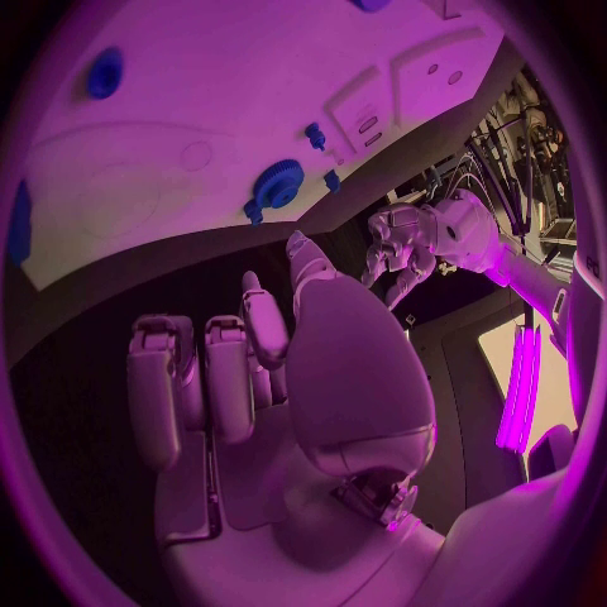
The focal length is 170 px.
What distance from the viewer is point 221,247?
0.28 m

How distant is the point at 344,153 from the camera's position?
187 mm

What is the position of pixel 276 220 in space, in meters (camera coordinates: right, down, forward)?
(-0.040, -0.120, 0.294)

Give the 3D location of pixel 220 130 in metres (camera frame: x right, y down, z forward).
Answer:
(-0.051, -0.090, 0.083)

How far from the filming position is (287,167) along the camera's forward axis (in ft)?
0.49

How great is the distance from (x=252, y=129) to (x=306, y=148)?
0.236ft

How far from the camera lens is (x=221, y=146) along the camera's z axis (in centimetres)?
9.5

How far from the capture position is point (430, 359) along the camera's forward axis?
1.84 m

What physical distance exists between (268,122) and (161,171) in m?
0.08

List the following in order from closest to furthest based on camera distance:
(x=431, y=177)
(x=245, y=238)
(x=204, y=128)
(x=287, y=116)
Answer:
1. (x=204, y=128)
2. (x=287, y=116)
3. (x=245, y=238)
4. (x=431, y=177)

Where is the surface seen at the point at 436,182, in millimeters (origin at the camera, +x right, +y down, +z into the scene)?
(1036, -724, 902)

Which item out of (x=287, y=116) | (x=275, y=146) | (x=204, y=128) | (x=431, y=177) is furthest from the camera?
(x=431, y=177)

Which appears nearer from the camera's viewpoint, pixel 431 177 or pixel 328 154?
pixel 328 154

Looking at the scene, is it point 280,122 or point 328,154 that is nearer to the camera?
point 280,122

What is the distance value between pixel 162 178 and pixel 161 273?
171 millimetres

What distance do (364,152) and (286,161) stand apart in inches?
4.85

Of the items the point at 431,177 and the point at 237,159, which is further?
the point at 431,177

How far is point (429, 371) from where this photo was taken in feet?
5.65

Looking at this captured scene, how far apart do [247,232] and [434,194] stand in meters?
1.54

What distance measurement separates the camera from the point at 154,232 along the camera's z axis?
12.2cm

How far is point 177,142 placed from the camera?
0.07 m

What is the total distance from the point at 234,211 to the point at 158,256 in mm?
108

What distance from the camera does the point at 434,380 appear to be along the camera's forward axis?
1.58 m
